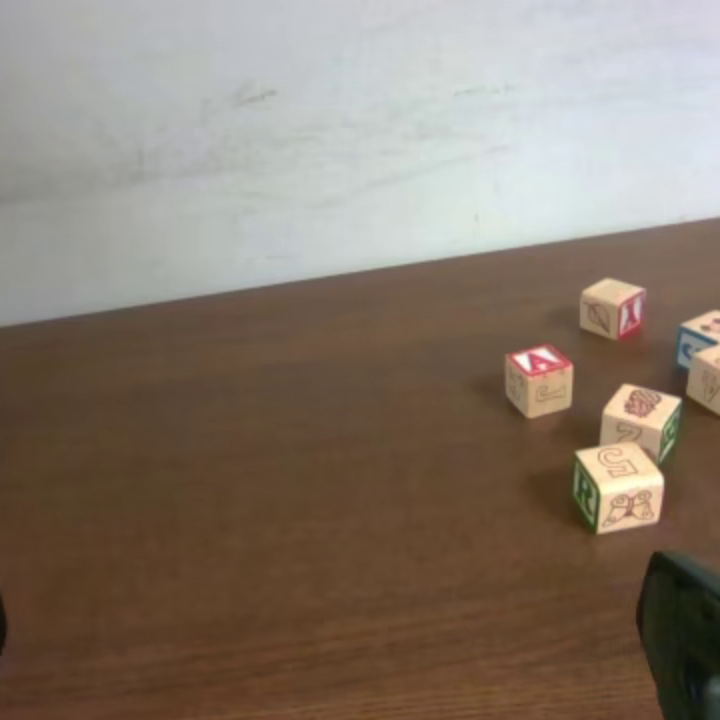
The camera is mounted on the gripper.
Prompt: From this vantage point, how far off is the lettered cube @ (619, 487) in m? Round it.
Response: around 0.30 m

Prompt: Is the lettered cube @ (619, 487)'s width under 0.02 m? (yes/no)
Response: no

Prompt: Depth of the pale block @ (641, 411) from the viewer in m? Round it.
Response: around 0.34 m

